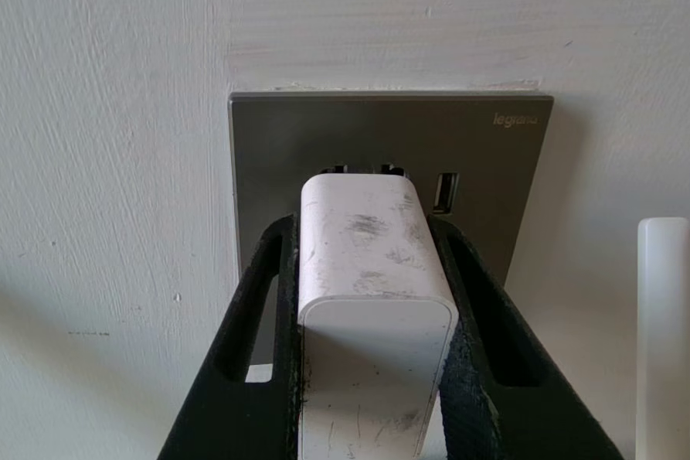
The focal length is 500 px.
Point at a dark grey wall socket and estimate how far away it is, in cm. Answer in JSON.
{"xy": [453, 140], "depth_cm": 13.4}
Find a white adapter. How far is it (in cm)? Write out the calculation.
Location: (378, 315)
Opposite edges: (298, 320), (457, 320)
Span in pixels = 457 − 298 = 159 px
Real span ≈ 3.0 cm
Distance from the camera = focal length × real span / span in pixels = 500 × 3.0 / 159 = 9.4 cm
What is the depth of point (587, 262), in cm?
16.8
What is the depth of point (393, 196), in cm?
11.8
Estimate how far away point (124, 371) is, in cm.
17.4
